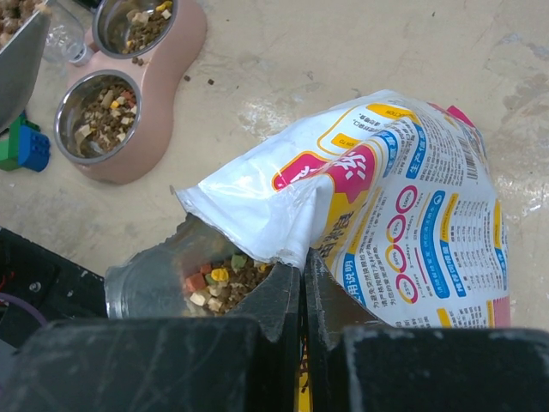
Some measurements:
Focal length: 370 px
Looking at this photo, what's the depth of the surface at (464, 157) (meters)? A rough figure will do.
0.26 m
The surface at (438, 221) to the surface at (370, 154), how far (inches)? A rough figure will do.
4 in
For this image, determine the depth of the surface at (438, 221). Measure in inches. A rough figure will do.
9 in
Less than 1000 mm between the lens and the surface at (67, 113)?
yes
